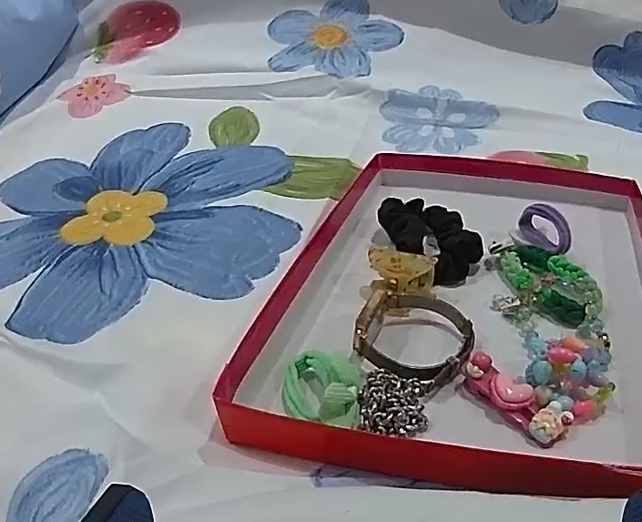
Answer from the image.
1. Looking at this photo, what's the depth of point 376,467, in centimeters? Digits only.
21.7
2. Is point 305,411 at less than 11 cm from the camera?
No.
3. So how far away from us is point 483,277 in this picture, in centimeters? Digits only.
34.3
4. So which is further, point 314,16 or point 494,139?
point 314,16
5. Work out how far point 339,188 is from the camera's viewpoint. Use centimeters. Digits only.
44.4
6. Distance of point 259,268 from the lens, in centimeters? Digits only.
35.3
